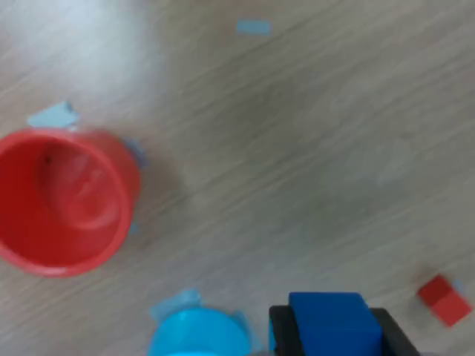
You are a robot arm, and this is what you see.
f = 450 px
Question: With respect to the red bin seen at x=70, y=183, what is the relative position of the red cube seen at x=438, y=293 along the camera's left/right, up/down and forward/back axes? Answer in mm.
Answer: right by 280 mm, down by 85 mm and forward by 16 mm

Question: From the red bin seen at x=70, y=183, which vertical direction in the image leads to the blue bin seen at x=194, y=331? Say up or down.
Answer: down

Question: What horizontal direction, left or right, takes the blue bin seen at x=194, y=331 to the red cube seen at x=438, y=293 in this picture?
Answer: right

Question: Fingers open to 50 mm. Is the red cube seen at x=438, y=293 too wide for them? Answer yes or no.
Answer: no

